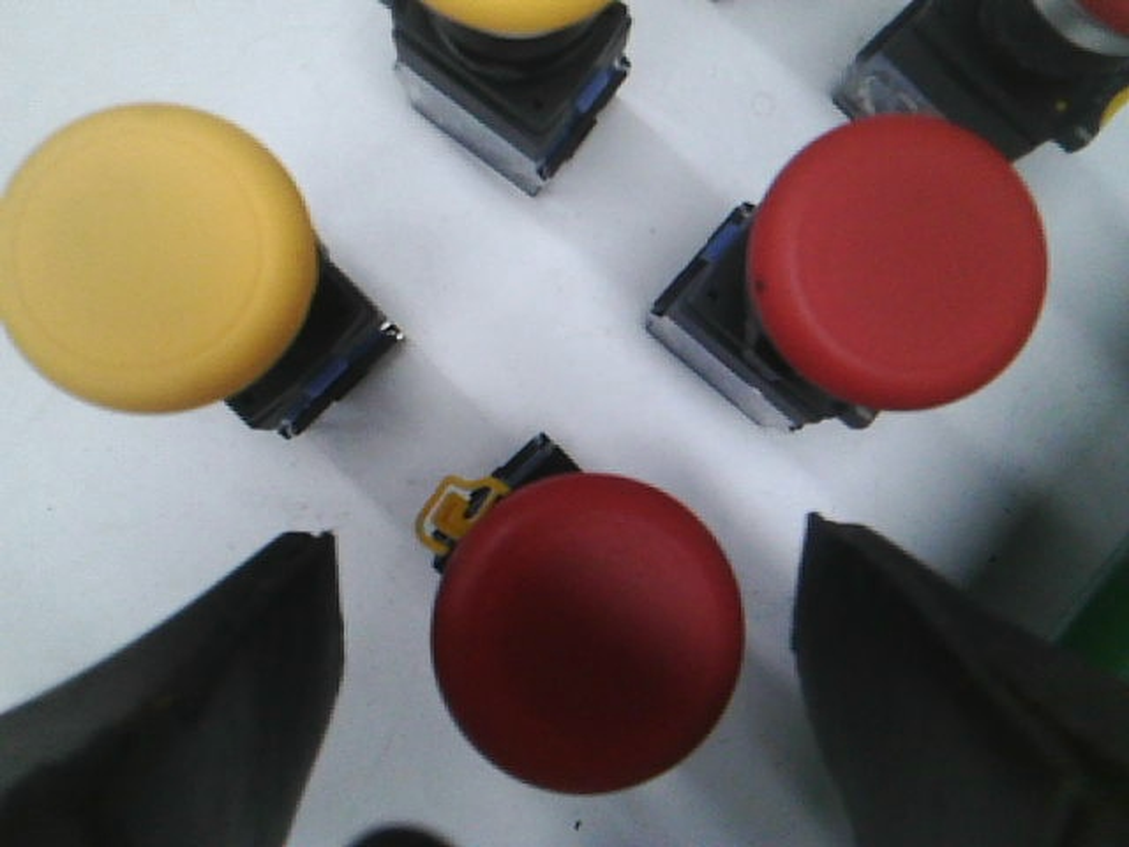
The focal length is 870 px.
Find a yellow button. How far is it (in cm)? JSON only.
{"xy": [159, 246], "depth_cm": 10.5}
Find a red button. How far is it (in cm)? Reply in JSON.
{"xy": [590, 627], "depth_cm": 10.5}
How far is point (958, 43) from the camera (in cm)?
15.3
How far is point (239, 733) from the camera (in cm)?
7.9
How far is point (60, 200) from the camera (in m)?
0.105
